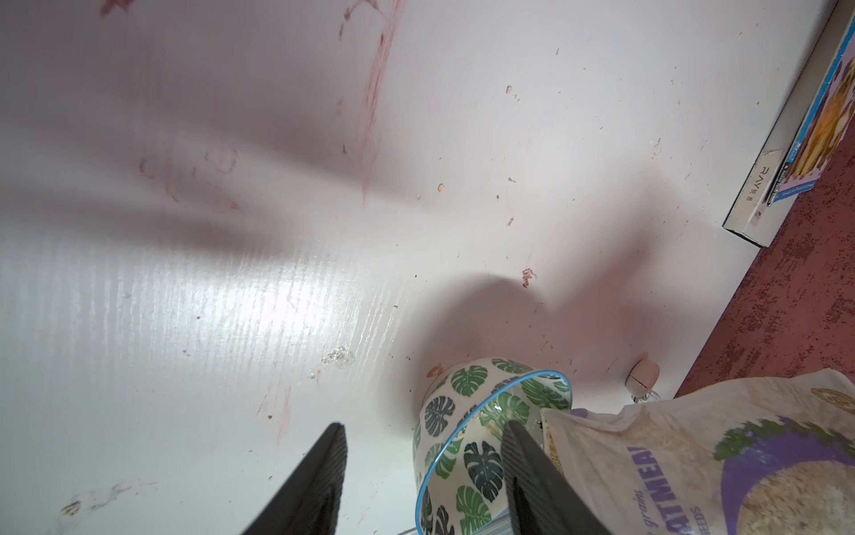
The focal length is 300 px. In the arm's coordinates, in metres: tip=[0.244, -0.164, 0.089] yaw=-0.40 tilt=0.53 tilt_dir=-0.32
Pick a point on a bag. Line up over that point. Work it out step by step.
Bag: at (648, 462)
Where the gripper would land: (349, 311)
Offset right in the image ≈ 0.126 m
Offset up in the image ≈ -0.076 m
Image right, in the arm's axes = (cos(yaw), sin(yaw)) = (cos(-0.40), sin(-0.40)) = (0.921, -0.389)
Image up, in the arm's axes = (-sin(yaw), cos(yaw)) = (0.389, 0.921)
Move = offset right * image right + offset up * image up = 0.126 * (0.921, -0.389) + (-0.076) * (0.389, 0.921) = (0.086, -0.119) m
New position = tip + move = (0.244, -0.164) + (0.086, -0.119) = (0.330, -0.283) m
Length of the move = sqrt(0.086^2 + (-0.119)^2) = 0.147 m
Lined up already (within 0.02 m)? 0.147 >= 0.02, so no
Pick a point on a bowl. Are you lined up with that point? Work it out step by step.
Bowl: at (466, 417)
Where the gripper would land: (349, 311)
Offset right in the image ≈ 0.040 m
Offset up in the image ≈ -0.043 m
Image right, in the arm's axes = (cos(yaw), sin(yaw)) = (cos(-0.40), sin(-0.40)) = (0.921, -0.389)
Image up, in the arm's axes = (-sin(yaw), cos(yaw)) = (0.389, 0.921)
Move = offset right * image right + offset up * image up = 0.040 * (0.921, -0.389) + (-0.043) * (0.389, 0.921) = (0.020, -0.055) m
New position = tip + move = (0.244, -0.164) + (0.020, -0.055) = (0.264, -0.219) m
Length of the move = sqrt(0.020^2 + (-0.055)^2) = 0.059 m
Lined up (within 0.02 m)? 0.059 >= 0.02, so no
